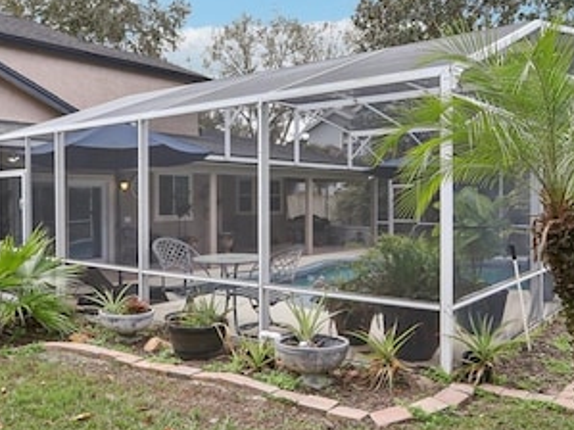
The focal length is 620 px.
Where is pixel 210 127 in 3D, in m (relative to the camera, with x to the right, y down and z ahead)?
(-1.14, -1.29, 9.16)

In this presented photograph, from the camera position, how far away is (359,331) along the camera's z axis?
20.3 ft

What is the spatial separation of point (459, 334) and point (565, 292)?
2132mm

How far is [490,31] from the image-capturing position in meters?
4.01

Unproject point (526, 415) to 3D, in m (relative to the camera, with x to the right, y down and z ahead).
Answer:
(1.76, 1.47, 4.67)

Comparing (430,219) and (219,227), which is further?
(219,227)

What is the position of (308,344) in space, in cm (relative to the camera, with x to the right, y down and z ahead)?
(18, 114, 552)

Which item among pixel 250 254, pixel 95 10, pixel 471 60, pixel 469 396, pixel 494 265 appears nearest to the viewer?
pixel 471 60

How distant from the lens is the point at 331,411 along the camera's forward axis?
471cm

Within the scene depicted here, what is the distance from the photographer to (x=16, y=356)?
254 inches

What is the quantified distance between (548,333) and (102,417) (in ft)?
16.6

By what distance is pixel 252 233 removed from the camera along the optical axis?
23.5 ft

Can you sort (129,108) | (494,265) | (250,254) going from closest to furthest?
(494,265)
(250,254)
(129,108)

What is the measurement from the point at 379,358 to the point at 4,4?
79.4 feet

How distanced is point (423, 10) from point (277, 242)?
17405 millimetres

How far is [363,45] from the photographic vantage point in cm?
2328

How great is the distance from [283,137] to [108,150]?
249cm

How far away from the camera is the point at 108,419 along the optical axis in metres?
4.51

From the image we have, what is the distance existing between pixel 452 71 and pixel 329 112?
251 centimetres

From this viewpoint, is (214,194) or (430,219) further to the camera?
(214,194)

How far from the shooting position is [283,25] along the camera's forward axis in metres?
29.1

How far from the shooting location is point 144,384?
214 inches

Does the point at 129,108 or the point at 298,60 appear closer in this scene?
the point at 129,108
